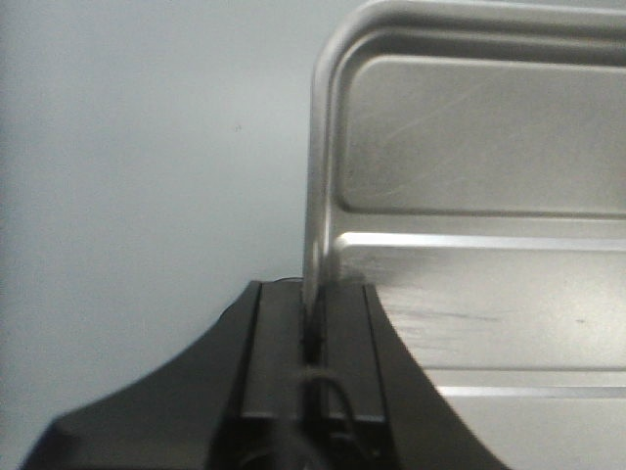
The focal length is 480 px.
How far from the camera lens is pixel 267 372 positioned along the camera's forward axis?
0.286ft

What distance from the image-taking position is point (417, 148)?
14.1cm

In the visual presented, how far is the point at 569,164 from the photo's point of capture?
0.474 feet

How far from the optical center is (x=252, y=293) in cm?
11.4

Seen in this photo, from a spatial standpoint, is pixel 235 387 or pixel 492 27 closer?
pixel 235 387

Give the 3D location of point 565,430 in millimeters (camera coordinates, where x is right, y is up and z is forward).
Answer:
(85, -70, 157)

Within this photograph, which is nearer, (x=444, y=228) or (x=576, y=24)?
(x=576, y=24)

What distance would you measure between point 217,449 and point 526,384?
5.08 inches

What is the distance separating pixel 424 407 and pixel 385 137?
0.083 metres

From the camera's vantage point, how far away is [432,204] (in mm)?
145

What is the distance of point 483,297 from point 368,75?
0.254 ft

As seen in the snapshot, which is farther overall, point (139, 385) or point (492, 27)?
point (492, 27)

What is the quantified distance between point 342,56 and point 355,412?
8.3 cm

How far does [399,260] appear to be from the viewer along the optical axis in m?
0.147

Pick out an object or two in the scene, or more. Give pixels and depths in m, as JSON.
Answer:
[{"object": "silver tray", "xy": [489, 147], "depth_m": 0.142}]

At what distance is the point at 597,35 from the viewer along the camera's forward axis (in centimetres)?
12.5

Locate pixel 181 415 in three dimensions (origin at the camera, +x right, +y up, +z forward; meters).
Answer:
(-0.016, -0.027, 0.066)

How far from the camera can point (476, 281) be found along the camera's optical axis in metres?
0.151
